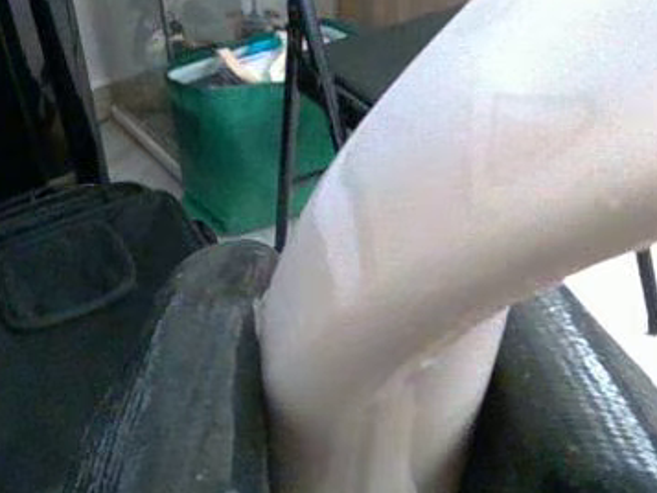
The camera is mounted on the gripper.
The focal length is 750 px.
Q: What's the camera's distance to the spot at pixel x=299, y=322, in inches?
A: 2.5 inches
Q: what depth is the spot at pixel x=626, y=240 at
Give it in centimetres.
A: 6.5 centimetres
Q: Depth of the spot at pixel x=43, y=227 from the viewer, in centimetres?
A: 94.1 centimetres
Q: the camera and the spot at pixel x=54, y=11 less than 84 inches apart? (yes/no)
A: yes
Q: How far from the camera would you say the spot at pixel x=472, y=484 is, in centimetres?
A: 7.2 centimetres
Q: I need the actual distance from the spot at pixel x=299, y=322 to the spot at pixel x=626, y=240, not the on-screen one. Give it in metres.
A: 0.029 metres
